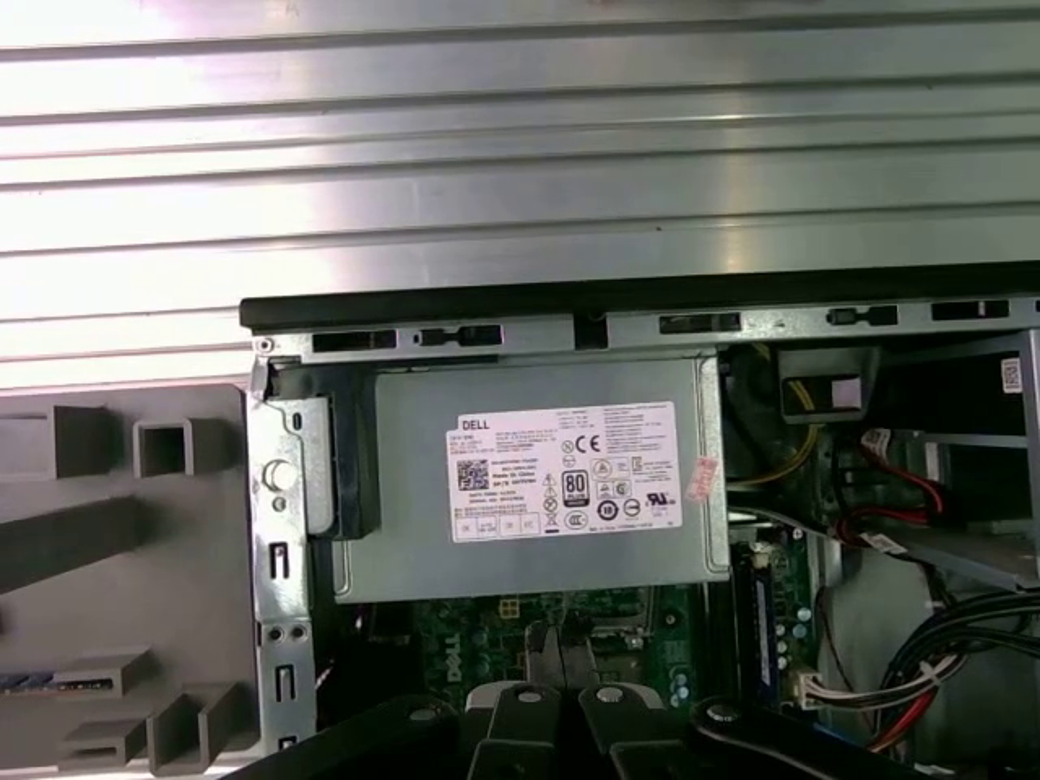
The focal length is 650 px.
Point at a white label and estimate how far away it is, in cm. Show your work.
Location: (587, 470)
Opposite edges: (448, 479), (678, 464)
Size in the image = sqrt((678 - 448)**2 + (479 - 464)**2) = 230 px
True size ~ 7.8 cm
Distance from the camera = focal length * true size / size in the image = 650 * 7.8 / 230 = 22.0 cm
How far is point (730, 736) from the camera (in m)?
0.09
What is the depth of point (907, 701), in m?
0.31
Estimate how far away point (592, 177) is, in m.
0.38
